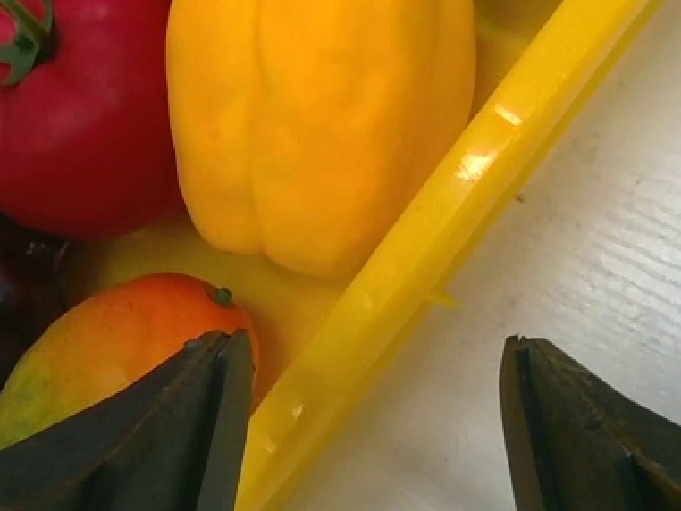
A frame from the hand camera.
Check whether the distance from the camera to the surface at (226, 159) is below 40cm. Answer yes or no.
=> yes
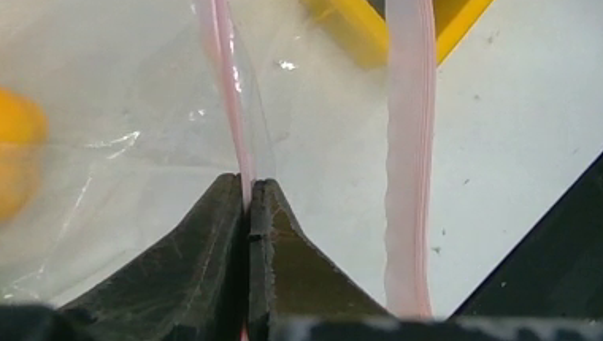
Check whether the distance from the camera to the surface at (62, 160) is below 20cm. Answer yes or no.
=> no
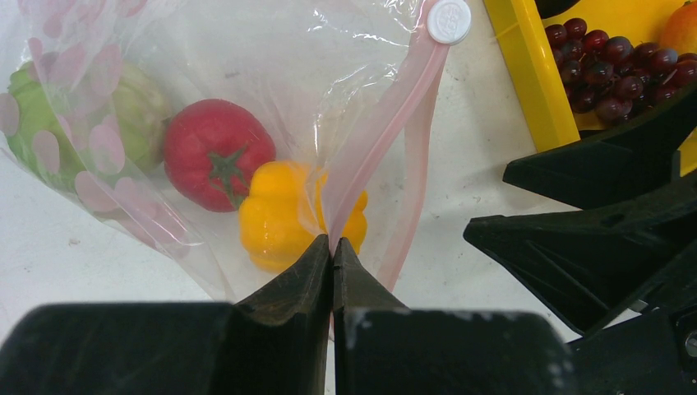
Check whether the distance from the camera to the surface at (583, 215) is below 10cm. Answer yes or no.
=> no
